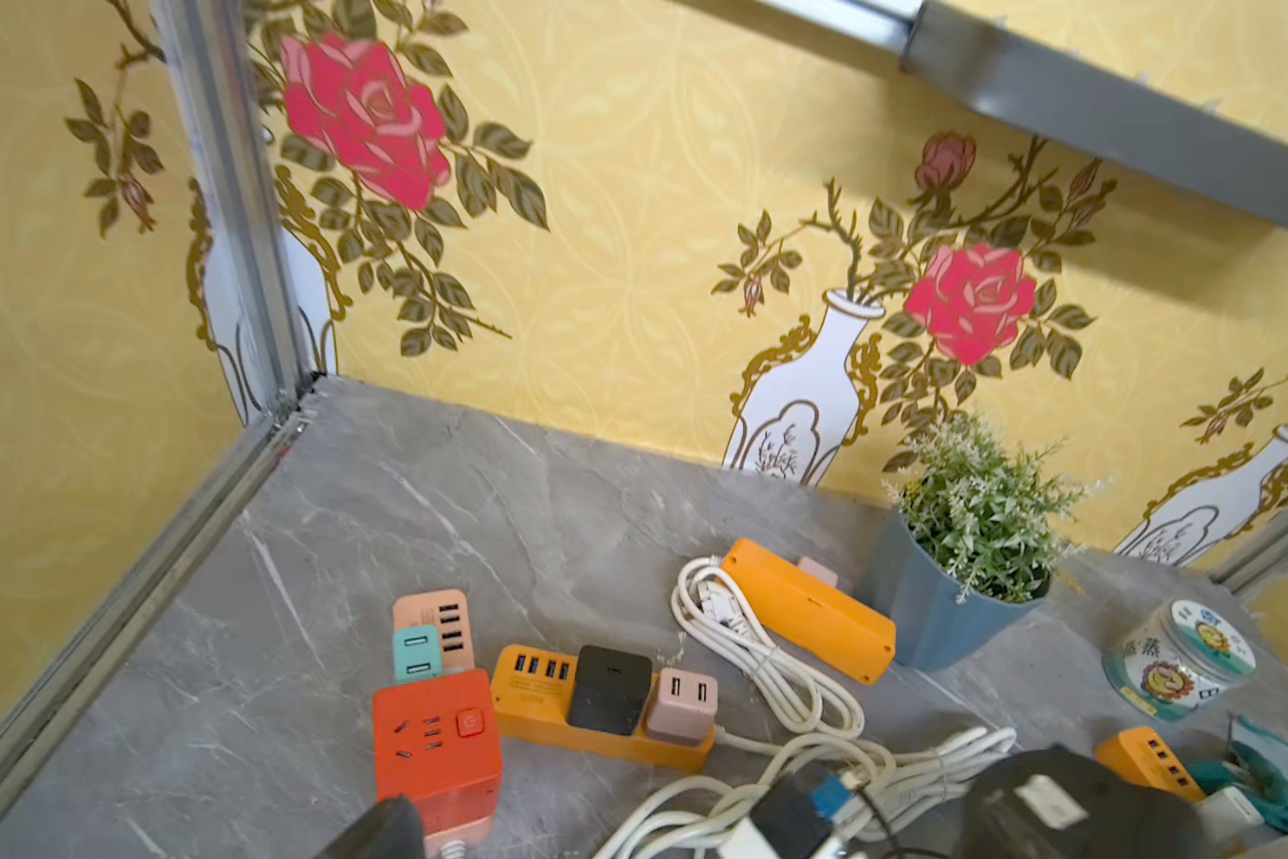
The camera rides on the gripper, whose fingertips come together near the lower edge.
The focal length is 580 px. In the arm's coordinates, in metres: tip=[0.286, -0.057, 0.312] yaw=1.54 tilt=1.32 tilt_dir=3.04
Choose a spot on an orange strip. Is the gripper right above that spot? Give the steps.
Orange strip: at (534, 706)
Going straight down, the gripper lands: below the picture
Error right in the picture ~ -0.028 m
Error up in the picture ~ 0.169 m
Picture right, in the arm's axes = (cos(yaw), sin(yaw)) = (cos(1.54), sin(1.54)) = (0.031, 1.000)
Picture up, in the arm's axes = (-sin(yaw), cos(yaw)) = (-1.000, 0.031)
Move = error right * picture right + error up * picture up = -0.028 * (0.031, 1.000) + 0.169 * (-1.000, 0.031) = (-0.170, -0.023) m
Target = tip + move = (0.286, -0.057) + (-0.170, -0.023) = (0.116, -0.080) m
Distance to move = sqrt((-0.170)**2 + (-0.023)**2) = 0.172 m
Lined up (within 0.02 m)? 0.172 >= 0.02, so no
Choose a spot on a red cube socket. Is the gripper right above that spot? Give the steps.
Red cube socket: at (434, 752)
Going straight down, the gripper lands: below the picture
Error right in the picture ~ -0.073 m
Error up in the picture ~ 0.105 m
Picture right, in the arm's axes = (cos(yaw), sin(yaw)) = (cos(1.54), sin(1.54)) = (0.031, 1.000)
Picture up, in the arm's axes = (-sin(yaw), cos(yaw)) = (-1.000, 0.031)
Move = error right * picture right + error up * picture up = -0.073 * (0.031, 1.000) + 0.105 * (-1.000, 0.031) = (-0.107, -0.070) m
Target = tip + move = (0.286, -0.057) + (-0.107, -0.070) = (0.179, -0.127) m
Distance to move = sqrt((-0.107)**2 + (-0.070)**2) = 0.128 m
Lined up (within 0.02 m)? 0.128 >= 0.02, so no
